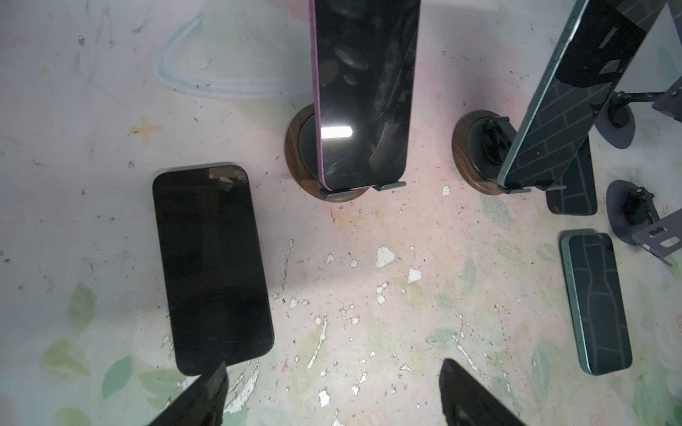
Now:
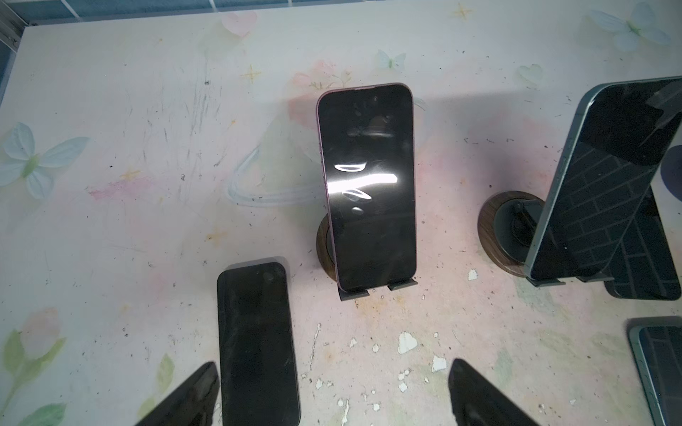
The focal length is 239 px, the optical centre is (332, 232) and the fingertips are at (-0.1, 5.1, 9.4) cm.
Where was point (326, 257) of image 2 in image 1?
[298, 164]
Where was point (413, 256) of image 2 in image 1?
[404, 154]
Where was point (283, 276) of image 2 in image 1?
[246, 183]
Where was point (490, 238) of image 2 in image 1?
[463, 153]
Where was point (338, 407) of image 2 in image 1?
[315, 324]
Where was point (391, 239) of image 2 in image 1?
[383, 132]
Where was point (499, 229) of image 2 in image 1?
[472, 144]
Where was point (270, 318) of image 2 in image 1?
[231, 232]
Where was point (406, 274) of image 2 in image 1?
[395, 174]
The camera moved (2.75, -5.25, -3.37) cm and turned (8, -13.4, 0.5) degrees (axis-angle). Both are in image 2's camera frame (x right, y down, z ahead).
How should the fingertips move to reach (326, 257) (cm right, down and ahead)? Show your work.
Same point in image 1: (298, 164)
Lens distortion: small, but non-square pixels can throw off triangulation
Depth ≈ 26.0 cm
Right of the camera = (x − centre x) × depth / focal length = (326 − 332) × 26.0 / 239 = -0.7 cm
Down from the camera = (y − centre y) × depth / focal length = (257 − 232) × 26.0 / 239 = 2.7 cm
From the fingertips = (right, down, depth) − fingertips = (-0.7, 2.7, 26.0) − (-0.1, 5.1, 9.4) = (-0.6, -2.4, 16.6) cm
Between the fingers? no
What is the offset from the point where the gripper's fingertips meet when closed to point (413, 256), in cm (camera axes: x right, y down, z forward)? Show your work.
Same point in image 1: (404, 154)
Lens distortion: small
With the camera's turn undone = (404, 154) rotated by (-8, 13.4, -0.5) degrees = (466, 183)
Disparity in y = 183 − 256 = -73 px
Pixels from centre = 183 − 232 = -49 px
Depth = (focal length × move down − pixels from centre × move ahead) / disparity = (239 × (-5.25) − (-49) × (-3.37)) / (-73) = (-1254.75 − 165.13) / (-73) = -1419.88 / (-73) = 19.5 cm
Right of the camera ≈ 6.7 cm
Down from the camera ≈ 1.8 cm
From the fingertips = (right, down, depth) − fingertips = (6.7, 1.8, 19.5) − (-0.1, 5.1, 9.4) = (6.8, -3.3, 10.1) cm
Between the fingers? no
